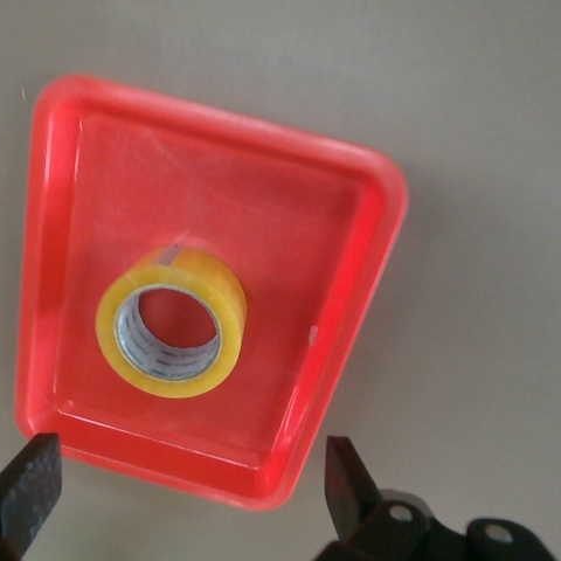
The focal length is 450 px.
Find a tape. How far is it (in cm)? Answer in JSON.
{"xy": [168, 371], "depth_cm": 36.8}
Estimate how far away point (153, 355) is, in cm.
37.8
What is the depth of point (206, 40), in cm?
31.0
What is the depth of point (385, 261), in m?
0.325
